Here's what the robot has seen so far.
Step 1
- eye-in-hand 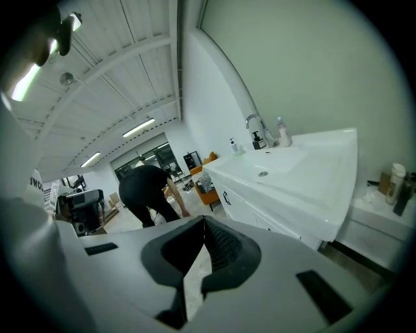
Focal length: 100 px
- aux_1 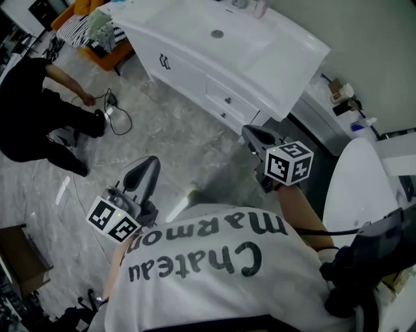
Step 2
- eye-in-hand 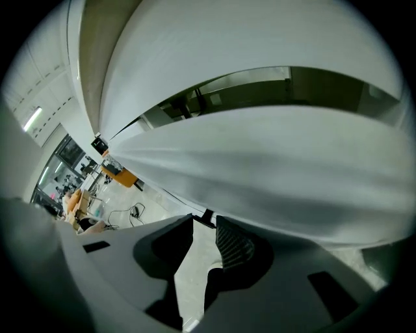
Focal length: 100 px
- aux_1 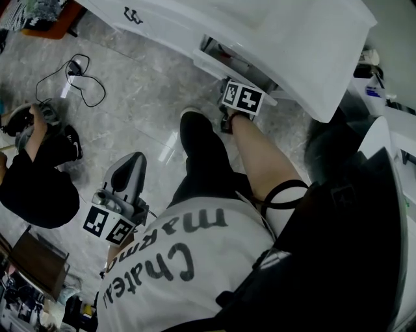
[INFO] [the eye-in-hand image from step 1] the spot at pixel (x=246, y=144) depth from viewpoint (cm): 99
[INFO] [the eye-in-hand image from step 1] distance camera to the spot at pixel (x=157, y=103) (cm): 249
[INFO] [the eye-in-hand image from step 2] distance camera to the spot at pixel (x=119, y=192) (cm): 134
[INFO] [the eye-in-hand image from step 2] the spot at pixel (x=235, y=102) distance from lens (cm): 44
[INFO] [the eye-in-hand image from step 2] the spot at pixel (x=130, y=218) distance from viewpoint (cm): 88
